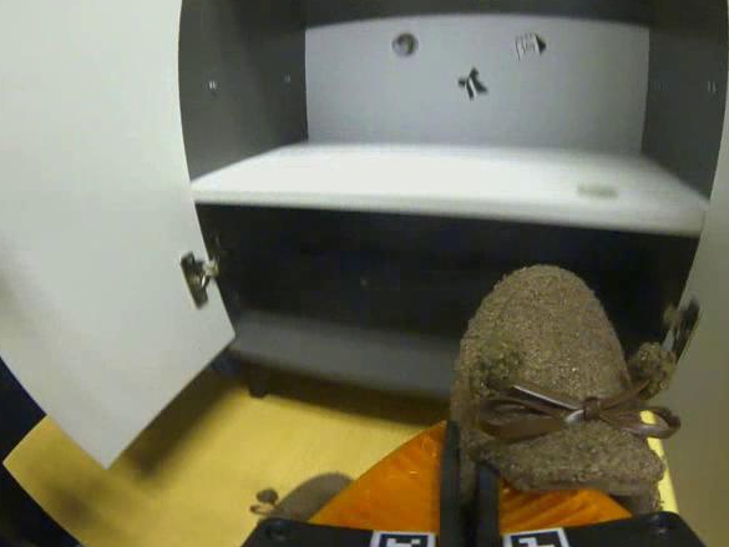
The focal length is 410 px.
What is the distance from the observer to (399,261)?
54.6 cm

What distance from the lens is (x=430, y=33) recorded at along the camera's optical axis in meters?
0.452

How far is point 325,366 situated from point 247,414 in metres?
0.173

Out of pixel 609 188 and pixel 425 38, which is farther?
pixel 425 38

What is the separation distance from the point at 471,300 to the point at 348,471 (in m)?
0.257

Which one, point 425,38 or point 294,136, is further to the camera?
point 294,136

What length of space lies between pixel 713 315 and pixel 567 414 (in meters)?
0.199

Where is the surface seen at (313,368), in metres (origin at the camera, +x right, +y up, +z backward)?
(-0.052, -0.102, -0.370)

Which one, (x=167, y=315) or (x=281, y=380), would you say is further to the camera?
(x=281, y=380)

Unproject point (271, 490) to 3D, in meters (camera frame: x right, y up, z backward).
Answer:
(-0.096, -0.215, -0.298)

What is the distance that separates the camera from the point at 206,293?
0.399m

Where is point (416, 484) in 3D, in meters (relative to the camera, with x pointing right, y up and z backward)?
(0.011, -0.069, -0.100)

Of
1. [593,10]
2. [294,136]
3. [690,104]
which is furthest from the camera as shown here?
[294,136]

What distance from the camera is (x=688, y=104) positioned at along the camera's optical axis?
0.257 m

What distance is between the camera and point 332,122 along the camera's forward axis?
581 millimetres

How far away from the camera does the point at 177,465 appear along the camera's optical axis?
381 millimetres

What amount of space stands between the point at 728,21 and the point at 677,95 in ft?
0.541

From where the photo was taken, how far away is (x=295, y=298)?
48.4cm

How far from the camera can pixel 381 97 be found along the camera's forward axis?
20.89 inches

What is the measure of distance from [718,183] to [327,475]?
1.405 ft

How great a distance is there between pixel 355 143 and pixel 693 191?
0.450m

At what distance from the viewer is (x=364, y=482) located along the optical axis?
104mm

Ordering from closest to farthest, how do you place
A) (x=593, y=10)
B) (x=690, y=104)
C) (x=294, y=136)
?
(x=690, y=104) → (x=593, y=10) → (x=294, y=136)
